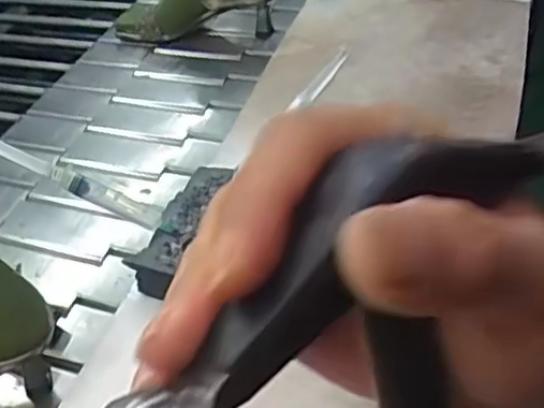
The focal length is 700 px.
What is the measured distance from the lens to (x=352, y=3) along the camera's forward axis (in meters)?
0.885

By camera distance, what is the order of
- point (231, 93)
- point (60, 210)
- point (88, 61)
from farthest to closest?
point (88, 61) > point (231, 93) > point (60, 210)

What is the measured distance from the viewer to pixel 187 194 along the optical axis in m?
0.558

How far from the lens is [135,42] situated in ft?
3.118

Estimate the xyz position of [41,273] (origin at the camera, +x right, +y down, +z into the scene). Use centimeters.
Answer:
(-21.4, 6.4, 62.5)

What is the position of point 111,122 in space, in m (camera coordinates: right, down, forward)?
(-0.193, -0.097, 0.817)

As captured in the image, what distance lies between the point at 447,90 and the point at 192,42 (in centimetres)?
36.6

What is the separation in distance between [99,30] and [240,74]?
25.7cm

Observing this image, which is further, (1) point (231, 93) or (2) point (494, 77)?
(1) point (231, 93)

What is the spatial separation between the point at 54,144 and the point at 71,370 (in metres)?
0.326

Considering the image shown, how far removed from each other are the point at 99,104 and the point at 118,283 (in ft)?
1.071

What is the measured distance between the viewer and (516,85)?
2.377ft

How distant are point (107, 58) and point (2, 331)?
0.565 m

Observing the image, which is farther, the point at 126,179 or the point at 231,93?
the point at 231,93

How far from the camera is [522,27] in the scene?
0.799 meters

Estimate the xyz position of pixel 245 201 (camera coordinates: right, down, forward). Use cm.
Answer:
(-0.7, -0.1, 16.0)

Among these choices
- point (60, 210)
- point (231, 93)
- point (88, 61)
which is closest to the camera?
point (60, 210)

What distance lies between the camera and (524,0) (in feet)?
2.803

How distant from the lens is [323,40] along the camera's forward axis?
2.680 ft

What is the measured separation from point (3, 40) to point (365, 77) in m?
0.585

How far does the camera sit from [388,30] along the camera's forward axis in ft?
2.713

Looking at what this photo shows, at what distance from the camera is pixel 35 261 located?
63.4 centimetres
